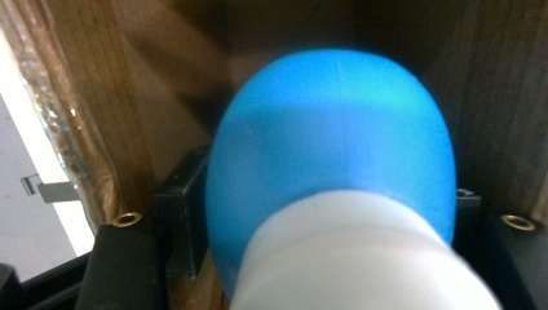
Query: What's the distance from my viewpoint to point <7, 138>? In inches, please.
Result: 11.1 inches
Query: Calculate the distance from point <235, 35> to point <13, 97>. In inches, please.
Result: 8.0 inches
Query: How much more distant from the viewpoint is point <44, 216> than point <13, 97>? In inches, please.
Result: 2.9 inches
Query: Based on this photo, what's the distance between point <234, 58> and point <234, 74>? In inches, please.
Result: 0.4 inches
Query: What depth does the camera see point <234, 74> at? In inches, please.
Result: 8.1 inches
